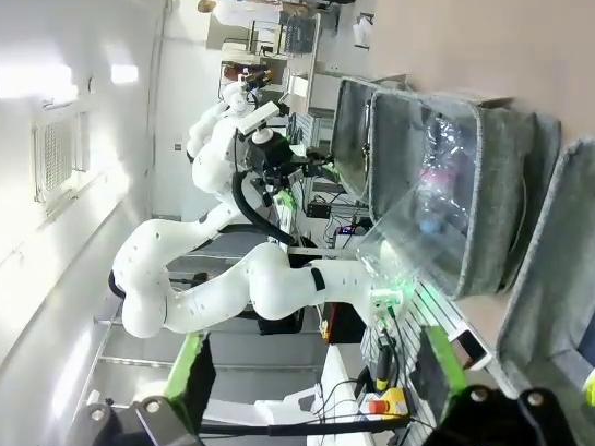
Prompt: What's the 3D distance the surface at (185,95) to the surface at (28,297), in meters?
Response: 3.79 m

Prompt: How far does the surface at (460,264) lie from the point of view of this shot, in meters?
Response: 0.49 m

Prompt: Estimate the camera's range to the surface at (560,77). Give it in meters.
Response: 0.34 m

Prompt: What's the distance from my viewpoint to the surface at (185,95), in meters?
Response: 5.28 m

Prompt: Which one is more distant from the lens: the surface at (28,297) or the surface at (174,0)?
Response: the surface at (174,0)

